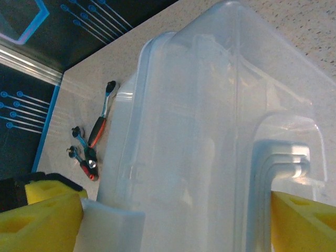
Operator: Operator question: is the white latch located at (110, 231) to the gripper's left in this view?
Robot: yes
